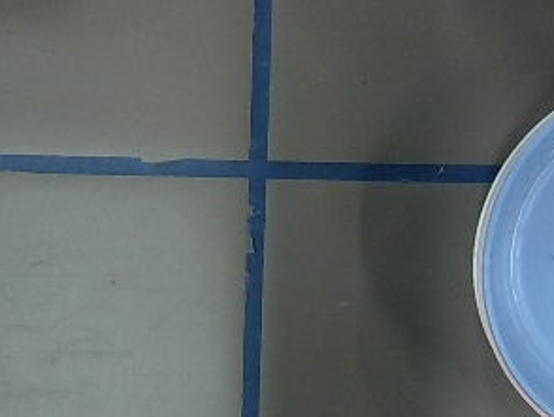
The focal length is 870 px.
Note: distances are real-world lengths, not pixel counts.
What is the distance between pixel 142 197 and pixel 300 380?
0.138m

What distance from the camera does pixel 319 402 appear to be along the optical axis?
501 millimetres

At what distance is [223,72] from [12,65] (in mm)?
116

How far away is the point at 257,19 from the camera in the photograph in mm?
481

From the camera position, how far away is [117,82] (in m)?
0.479

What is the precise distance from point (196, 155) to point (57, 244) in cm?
9.3

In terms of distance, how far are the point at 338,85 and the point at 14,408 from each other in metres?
0.259

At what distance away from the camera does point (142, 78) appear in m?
0.480

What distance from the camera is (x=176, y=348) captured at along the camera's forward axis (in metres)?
0.494

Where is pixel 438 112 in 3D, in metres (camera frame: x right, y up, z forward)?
(0.089, 0.053, 0.491)

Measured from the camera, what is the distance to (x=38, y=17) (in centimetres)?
47.4

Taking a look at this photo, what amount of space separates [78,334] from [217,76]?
165 mm

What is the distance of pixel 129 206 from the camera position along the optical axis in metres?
0.485

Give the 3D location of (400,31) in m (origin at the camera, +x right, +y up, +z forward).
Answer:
(0.068, 0.097, 0.486)

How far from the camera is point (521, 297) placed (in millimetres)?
487

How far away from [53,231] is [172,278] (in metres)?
0.071

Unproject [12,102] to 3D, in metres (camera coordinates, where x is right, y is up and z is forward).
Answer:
(-0.146, 0.058, 0.477)

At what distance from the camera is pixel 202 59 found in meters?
0.481
